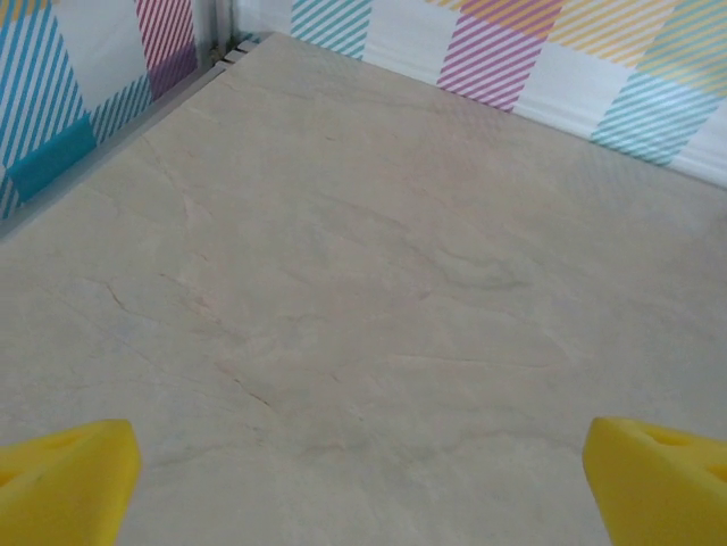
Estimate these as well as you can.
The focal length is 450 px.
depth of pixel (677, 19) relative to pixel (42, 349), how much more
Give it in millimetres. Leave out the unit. 147
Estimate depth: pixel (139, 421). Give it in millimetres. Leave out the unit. 224
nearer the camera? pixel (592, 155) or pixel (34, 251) pixel (34, 251)
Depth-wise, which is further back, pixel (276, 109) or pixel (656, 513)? pixel (276, 109)
